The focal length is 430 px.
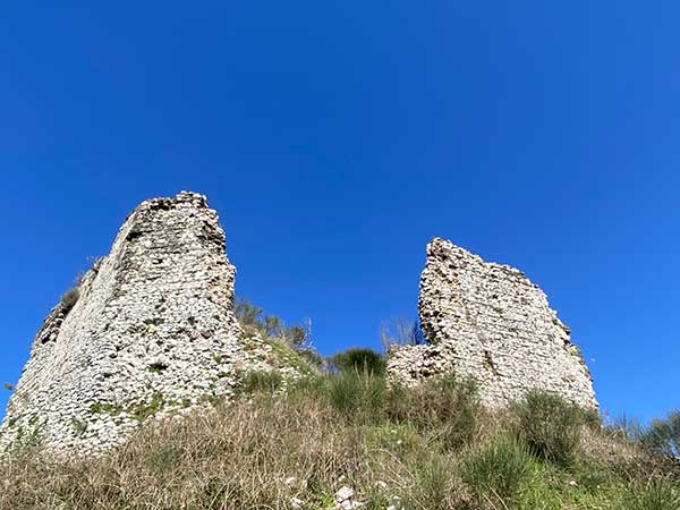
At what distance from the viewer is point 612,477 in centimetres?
514

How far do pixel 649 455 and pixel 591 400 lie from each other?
6.27 m

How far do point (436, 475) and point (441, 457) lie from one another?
558 millimetres

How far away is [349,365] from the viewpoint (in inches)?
508

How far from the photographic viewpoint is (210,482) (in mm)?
4270

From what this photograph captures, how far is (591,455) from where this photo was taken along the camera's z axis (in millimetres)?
5891

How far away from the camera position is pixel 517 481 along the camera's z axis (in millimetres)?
4000

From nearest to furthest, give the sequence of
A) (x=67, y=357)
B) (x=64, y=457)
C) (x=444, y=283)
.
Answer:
(x=64, y=457)
(x=67, y=357)
(x=444, y=283)

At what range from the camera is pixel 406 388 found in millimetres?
7941

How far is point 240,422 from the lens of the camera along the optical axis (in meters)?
5.52

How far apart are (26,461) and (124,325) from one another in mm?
4283

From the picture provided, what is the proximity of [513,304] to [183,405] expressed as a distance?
9597 mm

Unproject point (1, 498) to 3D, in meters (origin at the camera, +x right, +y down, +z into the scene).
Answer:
(-3.32, 2.38, 4.25)

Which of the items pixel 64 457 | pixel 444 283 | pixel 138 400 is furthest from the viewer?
pixel 444 283

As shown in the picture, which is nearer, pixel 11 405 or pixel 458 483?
pixel 458 483

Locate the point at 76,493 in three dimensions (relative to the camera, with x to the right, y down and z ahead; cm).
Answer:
(-267, 242, 440)

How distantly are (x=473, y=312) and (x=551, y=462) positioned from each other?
6.63 m

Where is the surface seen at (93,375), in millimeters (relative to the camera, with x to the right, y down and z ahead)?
(-4751, 2326, 8359)

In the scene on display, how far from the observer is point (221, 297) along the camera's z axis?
1005 cm

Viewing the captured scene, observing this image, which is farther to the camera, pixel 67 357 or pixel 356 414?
pixel 67 357

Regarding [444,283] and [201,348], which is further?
[444,283]

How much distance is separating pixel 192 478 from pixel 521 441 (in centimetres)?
416

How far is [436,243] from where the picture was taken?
13.2 metres
